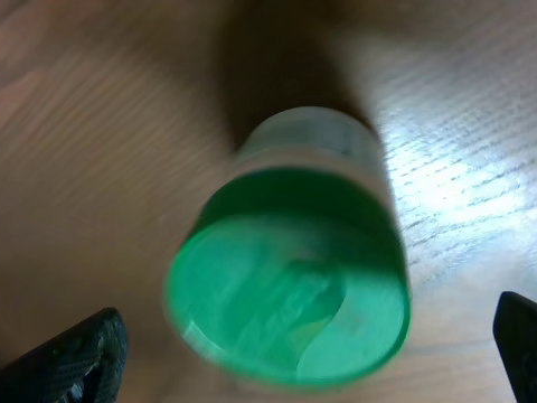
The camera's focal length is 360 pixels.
Operator: what sideways move puts the gripper in line with the green-lidded jar at 286,290, in centimeters? Answer in a sentence.
Robot: The horizontal offset in the image from the tool tip to the green-lidded jar at 286,290 is 0.4 centimeters left.
Operator: which way in the cam pic up or down so the jaws face the green-lidded jar at 286,290
Answer in a sentence.
Robot: In this camera frame, the fingers aim at the green-lidded jar at 286,290 once they move up.
